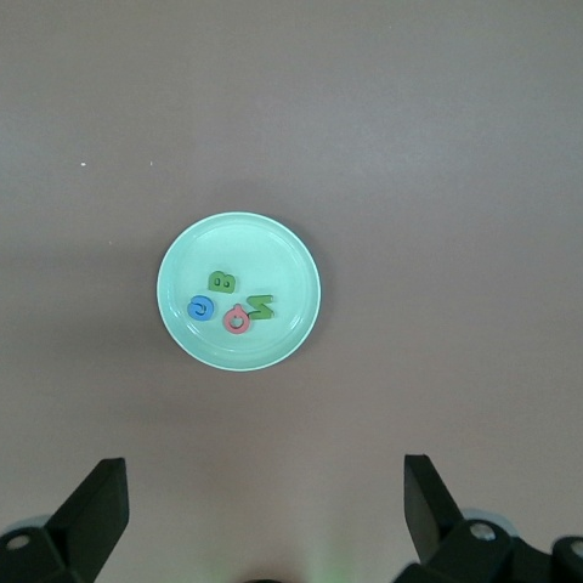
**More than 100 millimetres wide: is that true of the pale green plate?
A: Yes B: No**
A

